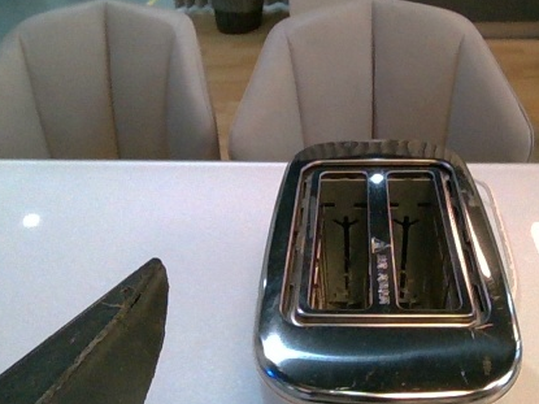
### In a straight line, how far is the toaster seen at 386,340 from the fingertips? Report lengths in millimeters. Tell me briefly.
Distance is 195 millimetres.

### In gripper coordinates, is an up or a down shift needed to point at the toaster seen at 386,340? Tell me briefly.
You'd move down.

